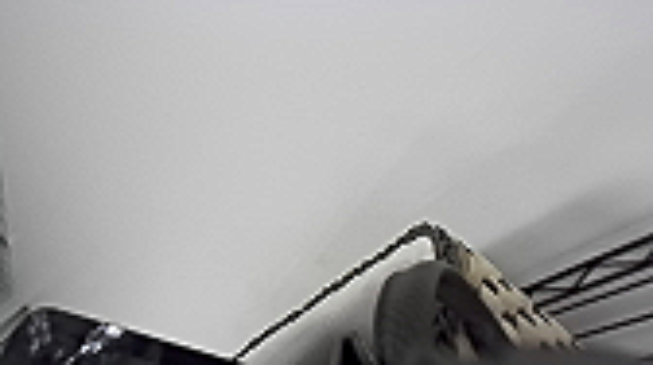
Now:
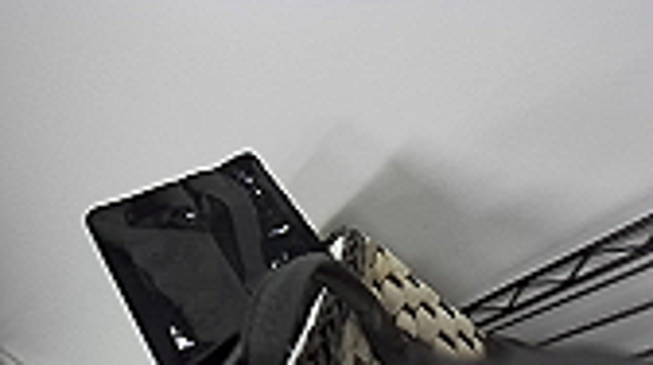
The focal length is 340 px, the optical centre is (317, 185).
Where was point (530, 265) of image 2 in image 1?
[599, 246]
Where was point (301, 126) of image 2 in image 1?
[364, 105]
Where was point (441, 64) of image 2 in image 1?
[527, 36]
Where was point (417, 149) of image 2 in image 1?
[490, 127]
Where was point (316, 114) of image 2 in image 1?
[382, 92]
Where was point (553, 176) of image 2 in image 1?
[641, 154]
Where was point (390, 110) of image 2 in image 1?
[464, 87]
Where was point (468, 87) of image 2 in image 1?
[555, 61]
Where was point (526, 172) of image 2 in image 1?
[610, 151]
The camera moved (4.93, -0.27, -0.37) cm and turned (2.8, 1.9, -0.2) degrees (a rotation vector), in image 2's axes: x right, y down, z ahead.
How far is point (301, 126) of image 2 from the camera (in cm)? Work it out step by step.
Match in image 1: (364, 105)
Lens distortion: small
With the camera's turn undone = (364, 105) rotated by (-2.8, -1.9, 0.2) degrees = (352, 123)
Shift in x = 352 - 301 = 51 px
Pixels from centre = 352 - 317 = 35 px
Depth = (focal length * move right - pixels from centre * move ahead) / shift = (340 * 4.93 - 35 * (-0.37)) / 51 = (1676.2 - (-12.95)) / 51 = 1689.15 / 51 = 33.1 cm
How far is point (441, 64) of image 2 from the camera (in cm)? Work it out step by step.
Match in image 1: (527, 36)
Lens distortion: small
With the camera's turn undone = (527, 36) rotated by (-2.8, -1.9, 0.2) degrees = (508, 59)
Shift in x = 508 - 441 = 67 px
Pixels from centre = 508 - 317 = 191 px
Depth = (focal length * move right - pixels from centre * move ahead) / shift = (340 * 4.93 - 191 * (-0.37)) / 67 = (1676.2 - (-70.67)) / 67 = 1746.87 / 67 = 26.1 cm
